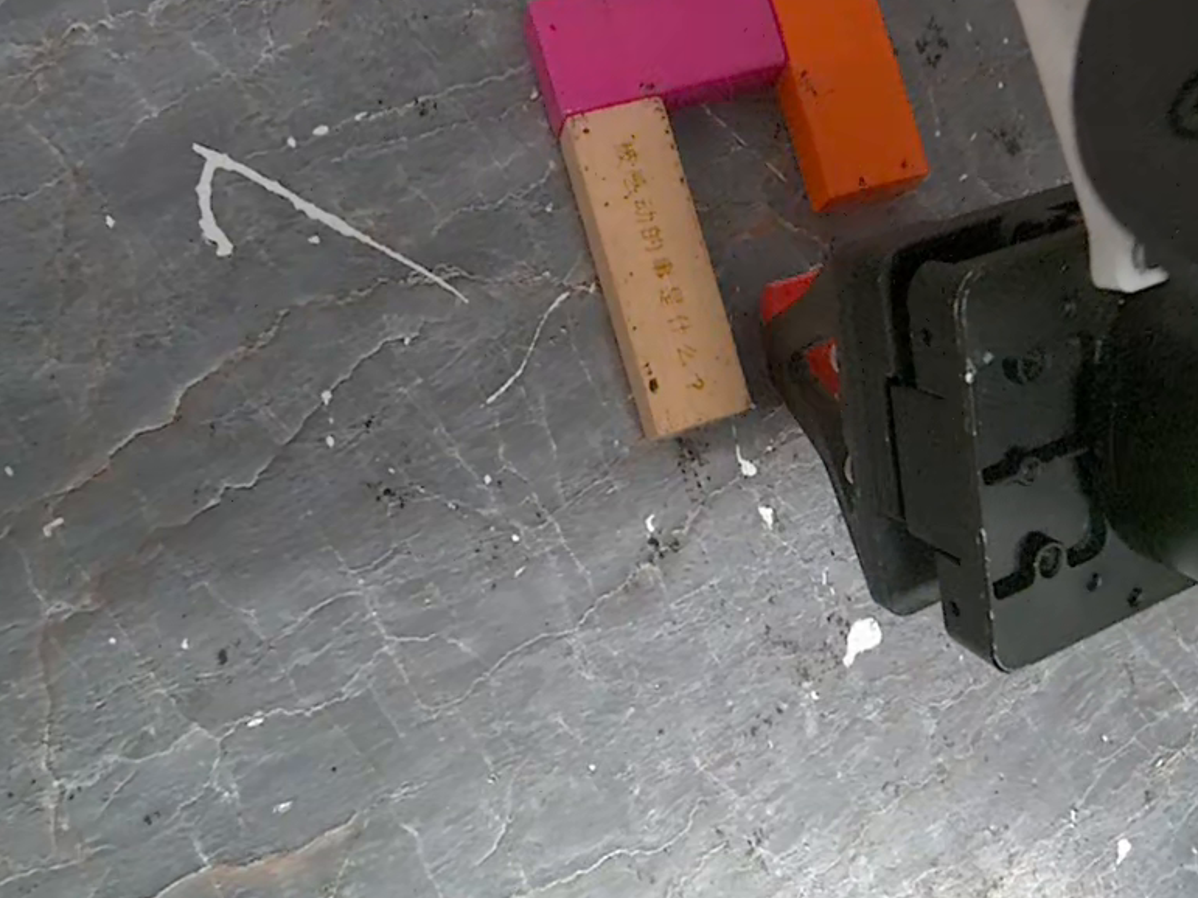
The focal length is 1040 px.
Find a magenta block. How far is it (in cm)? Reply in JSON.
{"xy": [670, 36], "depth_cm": 25.6}
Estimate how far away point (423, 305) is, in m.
0.250
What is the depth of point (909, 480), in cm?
17.7
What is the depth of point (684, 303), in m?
0.250
